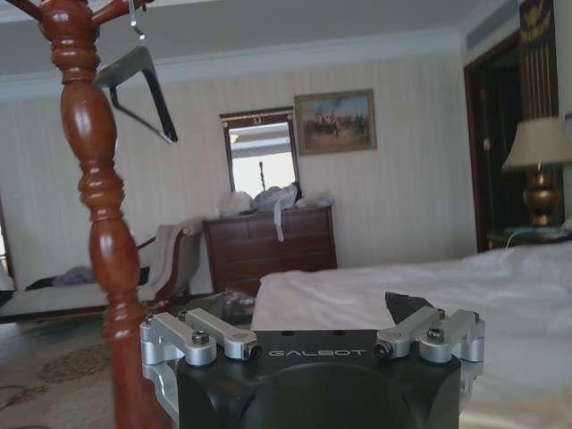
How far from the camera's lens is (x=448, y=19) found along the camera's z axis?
336.0cm

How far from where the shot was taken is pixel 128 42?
3.067 metres

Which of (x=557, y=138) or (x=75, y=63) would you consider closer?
(x=75, y=63)

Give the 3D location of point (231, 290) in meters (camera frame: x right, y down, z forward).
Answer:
(-0.518, 0.651, 3.208)

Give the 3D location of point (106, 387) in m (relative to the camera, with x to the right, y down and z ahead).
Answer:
(-1.088, 1.010, 2.097)

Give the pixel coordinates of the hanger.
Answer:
(144,89)

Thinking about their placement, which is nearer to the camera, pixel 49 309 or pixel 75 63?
pixel 75 63

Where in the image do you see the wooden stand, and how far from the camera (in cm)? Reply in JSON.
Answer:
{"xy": [99, 232], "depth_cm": 60.4}

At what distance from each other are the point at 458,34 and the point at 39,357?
188.22 inches

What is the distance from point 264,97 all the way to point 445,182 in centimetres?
208.5

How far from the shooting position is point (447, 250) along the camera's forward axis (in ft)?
12.304

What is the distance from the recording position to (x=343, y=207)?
3.698 metres

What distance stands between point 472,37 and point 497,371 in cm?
363.1

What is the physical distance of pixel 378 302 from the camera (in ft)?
4.005

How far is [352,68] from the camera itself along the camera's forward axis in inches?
141.61

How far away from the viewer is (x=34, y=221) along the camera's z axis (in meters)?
3.633

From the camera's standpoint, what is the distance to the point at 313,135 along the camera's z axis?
3.619 metres

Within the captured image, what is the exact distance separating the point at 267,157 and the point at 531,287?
9.023ft

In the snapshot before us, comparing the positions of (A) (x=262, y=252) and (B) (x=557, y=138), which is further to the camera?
(A) (x=262, y=252)
